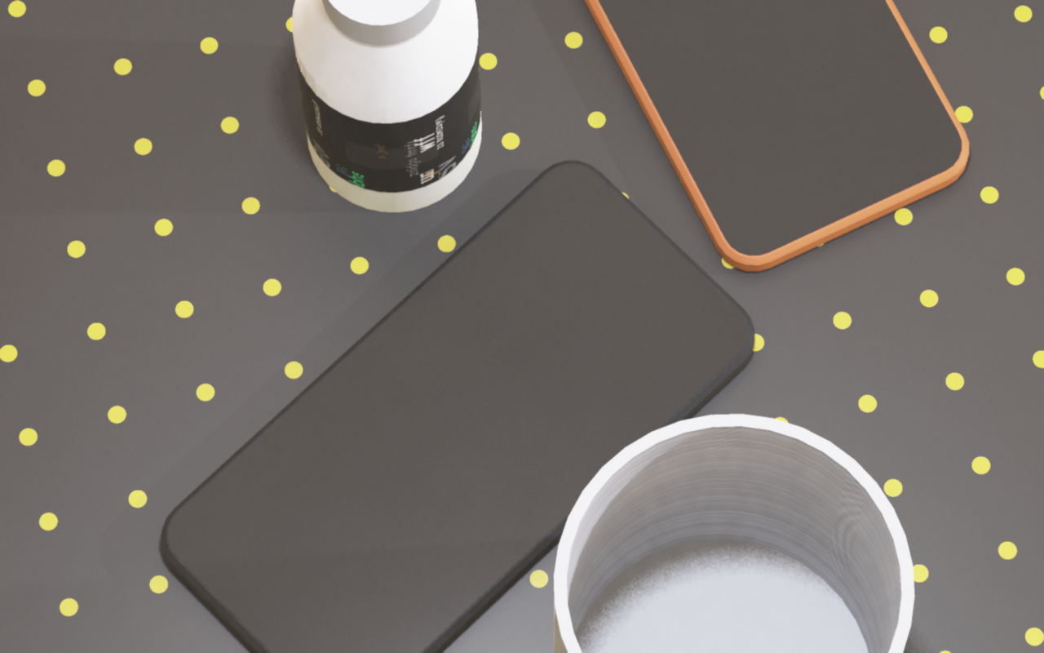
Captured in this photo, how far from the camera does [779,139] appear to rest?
1179 mm

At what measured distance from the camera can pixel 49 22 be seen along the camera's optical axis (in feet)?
3.939

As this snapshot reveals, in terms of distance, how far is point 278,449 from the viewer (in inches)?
45.36

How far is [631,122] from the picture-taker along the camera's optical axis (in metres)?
1.190

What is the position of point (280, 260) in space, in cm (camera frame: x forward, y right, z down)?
(117.8, -6.4, -1.7)

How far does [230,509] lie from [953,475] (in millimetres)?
188

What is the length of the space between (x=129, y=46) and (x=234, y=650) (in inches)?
6.73

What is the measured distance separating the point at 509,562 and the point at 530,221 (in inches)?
3.68

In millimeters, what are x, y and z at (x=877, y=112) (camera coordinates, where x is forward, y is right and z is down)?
(1182, 94, -57)

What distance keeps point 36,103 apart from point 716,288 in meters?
0.190

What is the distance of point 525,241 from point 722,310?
0.180ft

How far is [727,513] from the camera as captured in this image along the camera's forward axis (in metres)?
1.126

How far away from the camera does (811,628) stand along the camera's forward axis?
1140 mm

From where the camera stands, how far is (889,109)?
1.182 metres

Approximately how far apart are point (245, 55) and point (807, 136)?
153 millimetres

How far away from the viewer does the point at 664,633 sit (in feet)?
3.740

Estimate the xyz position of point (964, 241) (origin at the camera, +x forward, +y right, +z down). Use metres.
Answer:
(1.179, 0.117, -0.023)

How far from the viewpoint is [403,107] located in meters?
1.113
